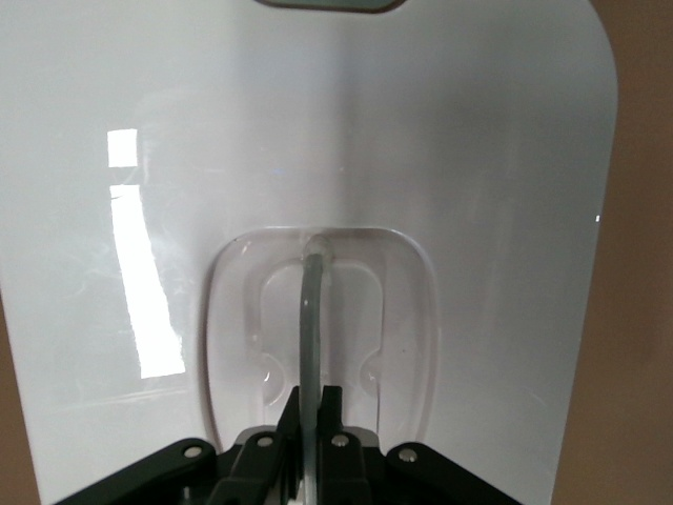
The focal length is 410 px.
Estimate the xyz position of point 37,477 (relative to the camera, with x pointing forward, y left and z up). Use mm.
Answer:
(213, 159, -116)

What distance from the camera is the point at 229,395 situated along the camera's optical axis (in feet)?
0.691

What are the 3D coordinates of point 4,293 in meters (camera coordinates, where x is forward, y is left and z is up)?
(0.193, 0.160, -0.017)

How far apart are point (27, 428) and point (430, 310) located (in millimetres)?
217

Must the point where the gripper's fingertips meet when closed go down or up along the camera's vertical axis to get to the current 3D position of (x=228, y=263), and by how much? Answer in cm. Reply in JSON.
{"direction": "up", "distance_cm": 5.9}

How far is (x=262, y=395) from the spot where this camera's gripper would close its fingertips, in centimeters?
5.6

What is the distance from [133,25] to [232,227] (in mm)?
97

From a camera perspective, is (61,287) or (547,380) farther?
(547,380)

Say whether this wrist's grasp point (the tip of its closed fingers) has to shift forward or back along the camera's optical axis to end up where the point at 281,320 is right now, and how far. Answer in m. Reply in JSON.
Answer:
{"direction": "forward", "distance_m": 0.041}

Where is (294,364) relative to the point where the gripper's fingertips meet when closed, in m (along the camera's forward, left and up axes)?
(0.045, 0.013, 0.007)

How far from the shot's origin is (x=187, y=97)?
0.605 feet

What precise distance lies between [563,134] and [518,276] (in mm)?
77

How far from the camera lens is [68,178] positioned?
0.609ft

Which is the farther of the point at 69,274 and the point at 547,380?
the point at 547,380

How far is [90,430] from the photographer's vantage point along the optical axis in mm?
211

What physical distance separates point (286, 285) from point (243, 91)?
94 millimetres

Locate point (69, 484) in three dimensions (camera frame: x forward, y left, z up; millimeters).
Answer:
(216, 144, -122)

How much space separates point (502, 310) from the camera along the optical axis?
0.225 metres

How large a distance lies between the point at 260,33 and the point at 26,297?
16.6cm

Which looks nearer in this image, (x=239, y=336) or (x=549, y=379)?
(x=239, y=336)

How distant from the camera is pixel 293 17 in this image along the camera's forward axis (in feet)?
0.589

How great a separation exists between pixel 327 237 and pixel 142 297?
96 mm

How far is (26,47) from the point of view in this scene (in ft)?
0.567

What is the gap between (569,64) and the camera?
0.652 feet

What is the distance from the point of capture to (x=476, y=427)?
239 millimetres
